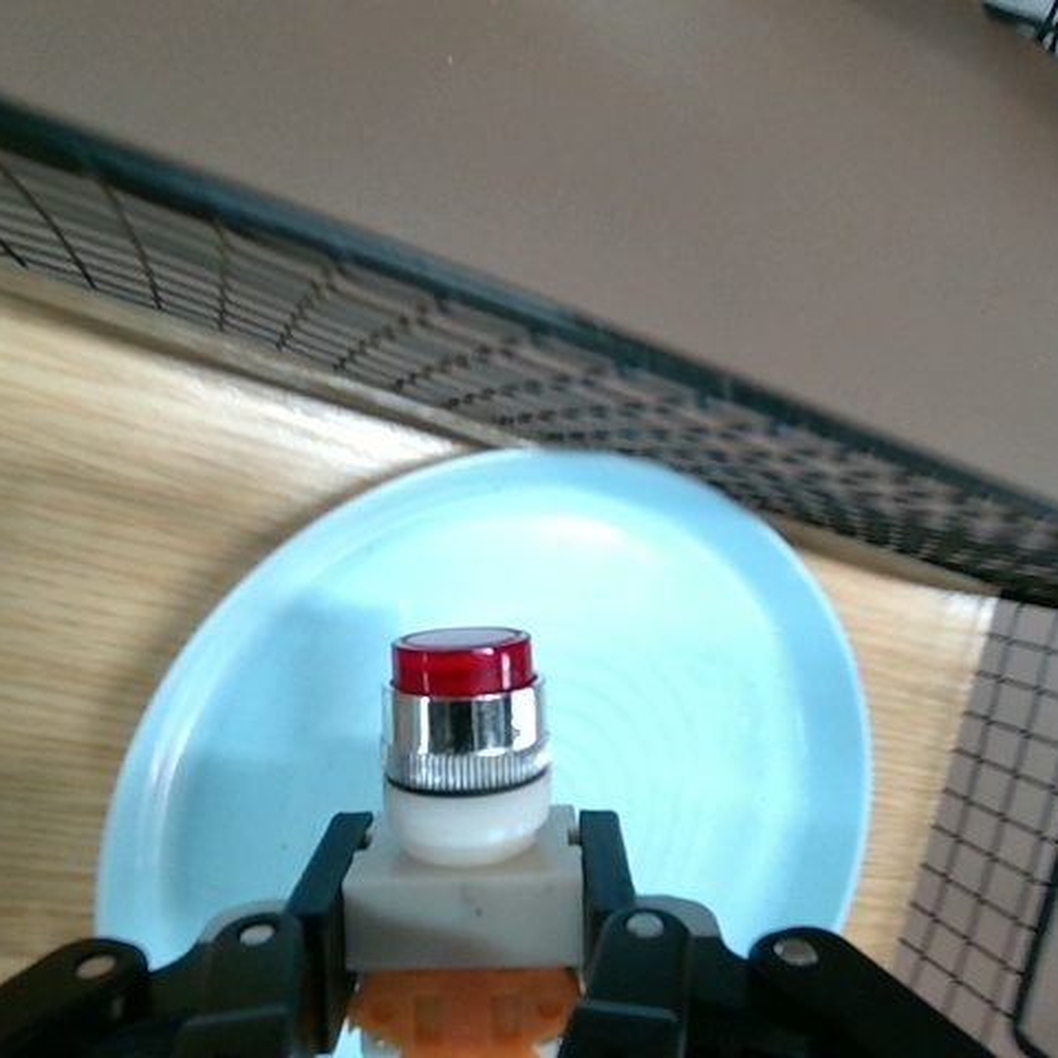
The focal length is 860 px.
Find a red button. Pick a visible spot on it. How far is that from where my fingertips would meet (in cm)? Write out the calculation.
Where the fingertips would meet: pixel (475, 861), depth ≈ 16.4 cm
Red button: pixel (446, 662), depth ≈ 13.3 cm
Forward = object depth - fingertip depth = 13.3 - 16.4 = -3.1 cm
Right of the fingertips ≈ -0.3 cm
Down from the fingertips ≈ -4.3 cm
Total distance = sqrt(forward^2 + right^2 + down^2) = sqrt((-3.1)^2 + (-0.3)^2 + (-4.3)^2) = 5.3 cm
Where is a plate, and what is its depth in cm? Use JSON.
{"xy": [706, 706], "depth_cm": 24.3}
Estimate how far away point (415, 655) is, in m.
0.14
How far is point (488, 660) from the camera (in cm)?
13.4
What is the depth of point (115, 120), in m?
0.15
